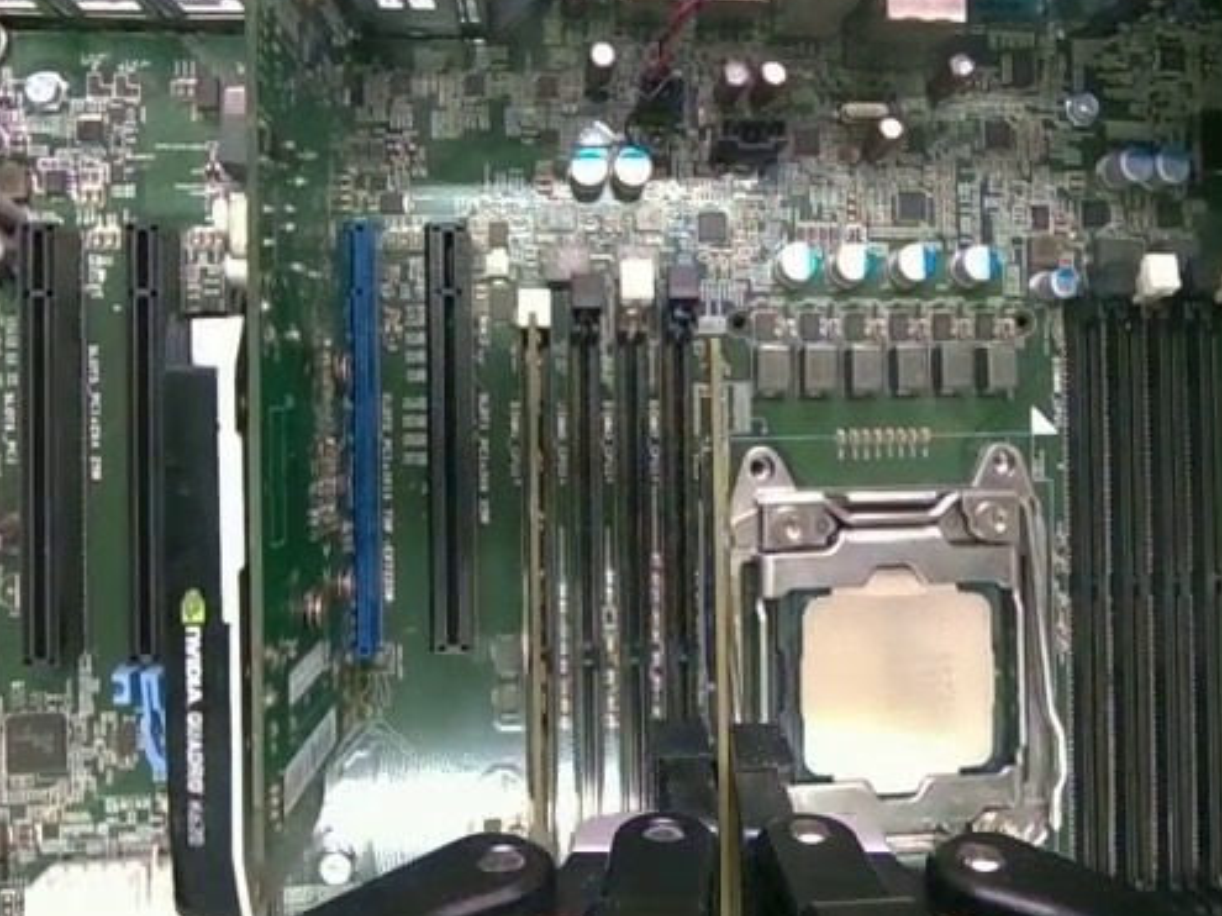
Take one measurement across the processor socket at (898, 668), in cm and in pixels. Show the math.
Actual size ≈ 7.9 cm
Edge pixels: (887, 489), (910, 848)
Size in the image = √((910 − 887)² + (848 − 489)²) = 360 px
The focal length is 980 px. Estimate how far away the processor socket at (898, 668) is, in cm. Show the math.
Distance from the camera = focal length × actual size / size in the image = 980 × 7.9 / 360 = 21.5 cm
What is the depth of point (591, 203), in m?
0.21
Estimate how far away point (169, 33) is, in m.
0.21
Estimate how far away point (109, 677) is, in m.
0.20
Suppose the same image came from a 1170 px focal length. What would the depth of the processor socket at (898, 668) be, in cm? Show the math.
Distance from the camera = focal length × actual size / size in the image = 1170 × 7.9 / 360 = 25.7 cm
